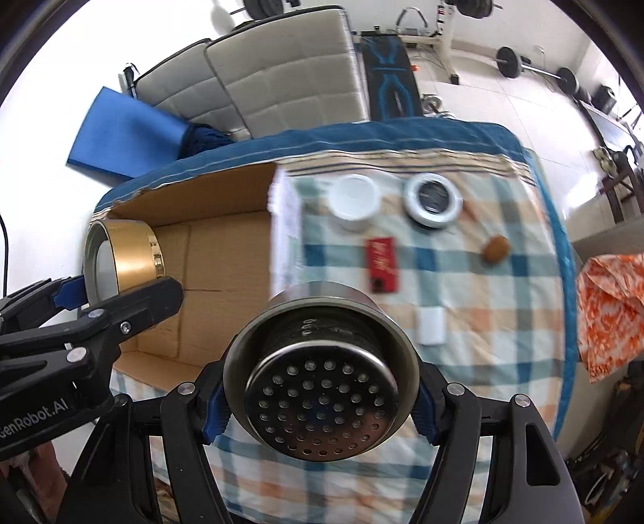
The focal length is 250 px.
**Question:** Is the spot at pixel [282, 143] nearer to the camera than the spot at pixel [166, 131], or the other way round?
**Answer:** Going with the spot at pixel [282, 143].

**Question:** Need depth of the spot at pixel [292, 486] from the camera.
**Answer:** Roughly 0.258 m from the viewpoint.

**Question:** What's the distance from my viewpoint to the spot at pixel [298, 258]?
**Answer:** 0.293 m, roughly.

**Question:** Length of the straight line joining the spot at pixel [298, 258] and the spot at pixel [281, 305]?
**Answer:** About 0.215 m.

